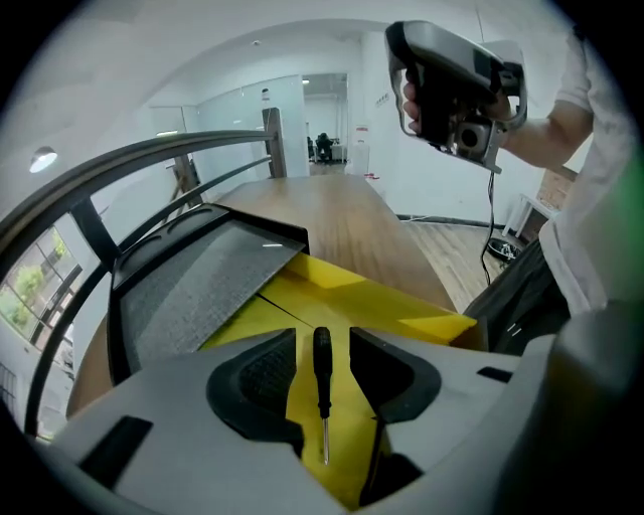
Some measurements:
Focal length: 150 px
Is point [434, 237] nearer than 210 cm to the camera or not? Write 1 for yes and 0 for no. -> 1
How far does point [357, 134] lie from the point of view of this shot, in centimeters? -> ~231.8 cm
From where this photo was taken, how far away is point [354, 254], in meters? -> ~0.228 m
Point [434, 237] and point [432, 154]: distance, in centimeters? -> ~98.6 cm
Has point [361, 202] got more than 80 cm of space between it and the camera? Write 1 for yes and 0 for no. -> 0
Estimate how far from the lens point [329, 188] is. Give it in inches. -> ~18.4 in
